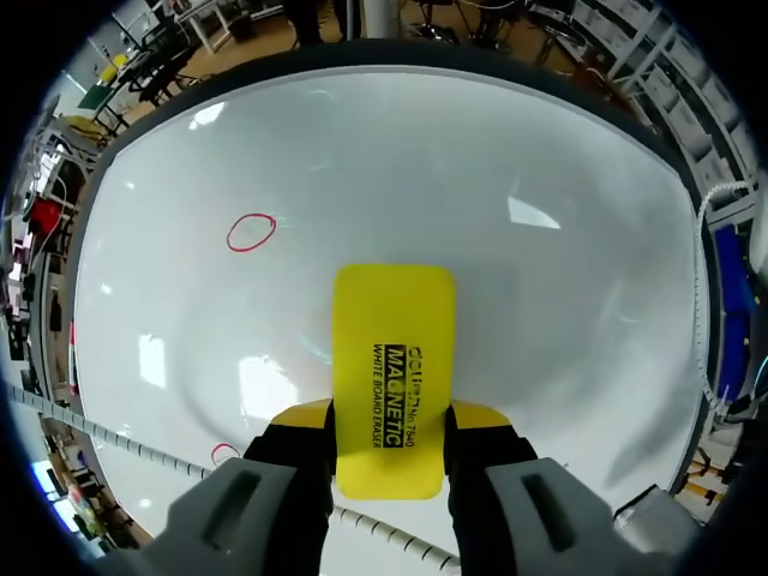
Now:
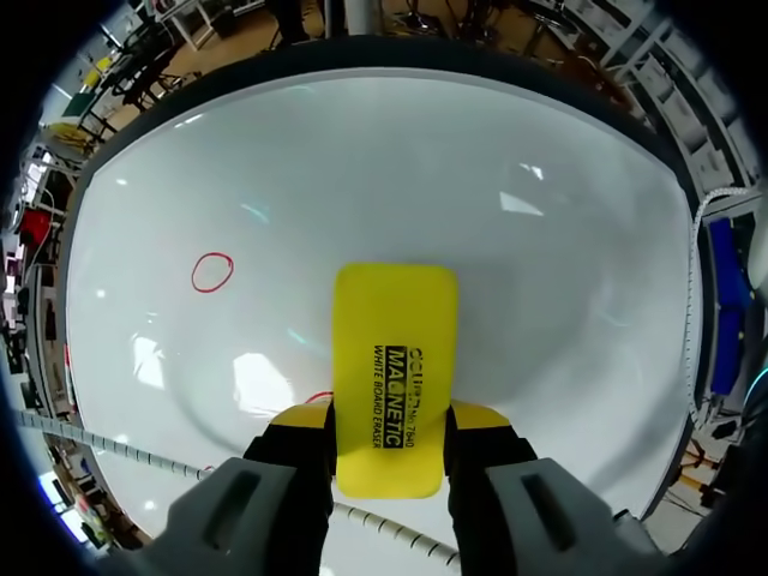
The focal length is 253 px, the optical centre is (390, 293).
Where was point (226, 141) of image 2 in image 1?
[241, 131]
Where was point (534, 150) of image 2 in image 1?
[542, 154]
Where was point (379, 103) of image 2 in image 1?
[395, 104]
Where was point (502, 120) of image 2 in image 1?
[511, 126]
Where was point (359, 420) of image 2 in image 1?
moved
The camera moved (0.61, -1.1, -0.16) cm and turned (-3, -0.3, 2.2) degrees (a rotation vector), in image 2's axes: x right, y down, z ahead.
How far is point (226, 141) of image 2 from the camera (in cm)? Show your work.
Same point in image 1: (241, 131)
Lens distortion: too large to triangulate
Estimated depth ≈ 13.1 cm
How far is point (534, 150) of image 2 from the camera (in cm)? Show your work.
Same point in image 1: (542, 154)
Lens distortion: too large to triangulate
Estimated depth ≈ 13.0 cm
